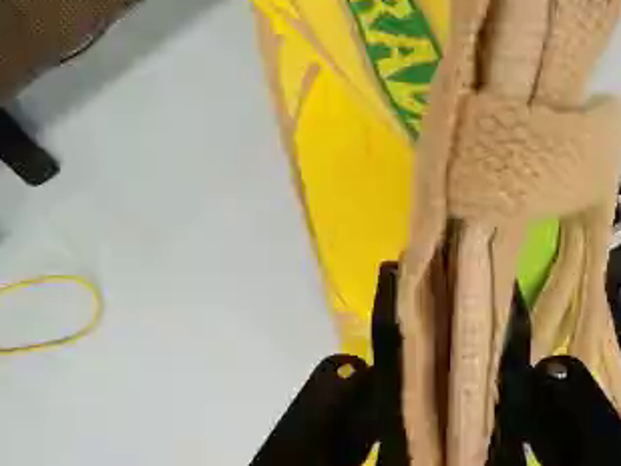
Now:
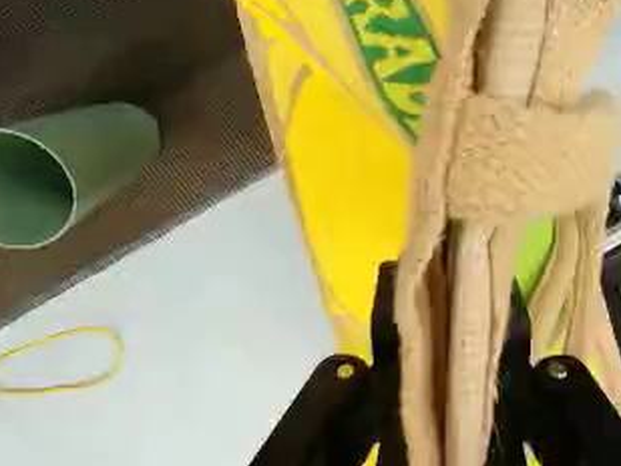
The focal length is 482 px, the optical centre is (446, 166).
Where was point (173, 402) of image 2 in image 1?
[159, 352]
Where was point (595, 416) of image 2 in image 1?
on the gripper
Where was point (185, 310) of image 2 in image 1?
[160, 252]
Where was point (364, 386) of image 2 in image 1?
on the gripper
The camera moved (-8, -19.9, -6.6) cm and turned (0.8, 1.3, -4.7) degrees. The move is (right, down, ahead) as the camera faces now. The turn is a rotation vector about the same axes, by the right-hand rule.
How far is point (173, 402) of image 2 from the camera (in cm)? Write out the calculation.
In image 1: (159, 352)
Lens distortion: small
Corrected for the turn = (159, 352) rotated by (-0.8, -1.3, 4.7) degrees = (128, 337)
Shift in y = 337 - 402 = -65 px
Pixels from centre = 337 - 166 = 171 px
Depth = (focal length * move down - pixels from centre * move ahead) / shift = (482 * (-19.9) - 171 * (-6.6)) / (-65) = (-9591.8 - (-1128.6)) / (-65) = -8463.2 / (-65) = 130.2 cm
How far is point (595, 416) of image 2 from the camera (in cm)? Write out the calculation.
In image 1: it moves with the camera, so can't triangulate
Estimated depth: about 11.2 cm
